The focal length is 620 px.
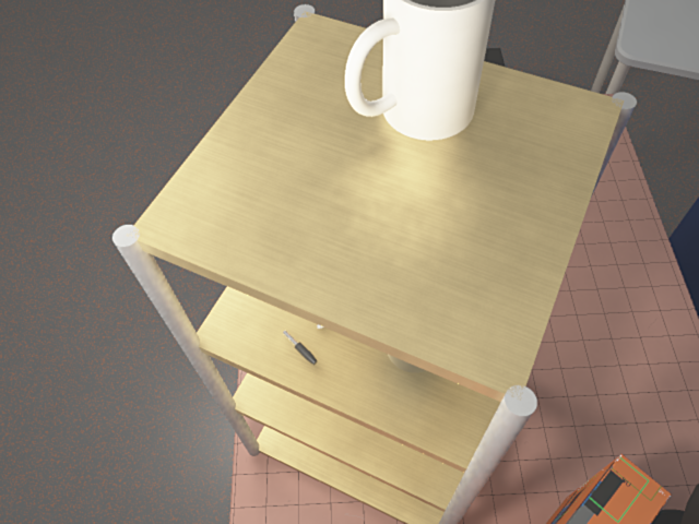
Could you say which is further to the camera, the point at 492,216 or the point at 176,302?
the point at 176,302

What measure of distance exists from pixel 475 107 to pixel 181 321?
0.282 metres

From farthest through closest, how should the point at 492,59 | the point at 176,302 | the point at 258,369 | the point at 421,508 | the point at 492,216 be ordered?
the point at 492,59 > the point at 421,508 > the point at 258,369 > the point at 176,302 > the point at 492,216

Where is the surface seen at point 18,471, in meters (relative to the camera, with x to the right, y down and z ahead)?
(-0.773, 0.488, 1.446)

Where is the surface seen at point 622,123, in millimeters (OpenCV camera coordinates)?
(203, -103, 461)

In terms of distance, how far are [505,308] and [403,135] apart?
0.149 metres

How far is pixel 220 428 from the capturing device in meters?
1.484

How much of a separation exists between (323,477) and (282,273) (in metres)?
0.500

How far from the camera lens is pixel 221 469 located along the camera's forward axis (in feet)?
4.698

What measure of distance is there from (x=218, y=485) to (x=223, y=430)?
0.126 metres

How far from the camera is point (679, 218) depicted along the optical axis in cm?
175.9

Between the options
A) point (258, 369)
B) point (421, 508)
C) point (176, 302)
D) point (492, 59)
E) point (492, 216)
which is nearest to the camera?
point (492, 216)

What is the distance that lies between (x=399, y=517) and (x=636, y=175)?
2.294 feet

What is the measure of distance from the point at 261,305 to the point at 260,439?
338 millimetres

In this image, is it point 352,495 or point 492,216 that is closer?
point 492,216

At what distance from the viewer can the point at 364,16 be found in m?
2.280

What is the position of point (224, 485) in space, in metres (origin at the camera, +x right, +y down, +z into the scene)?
(-0.285, 0.509, 1.414)

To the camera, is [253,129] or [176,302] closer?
[253,129]

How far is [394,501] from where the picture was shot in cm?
78.5

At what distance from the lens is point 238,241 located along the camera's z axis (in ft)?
1.306

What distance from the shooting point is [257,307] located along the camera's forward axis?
1.842 ft

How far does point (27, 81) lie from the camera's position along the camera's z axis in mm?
2156

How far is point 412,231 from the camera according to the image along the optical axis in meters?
0.398
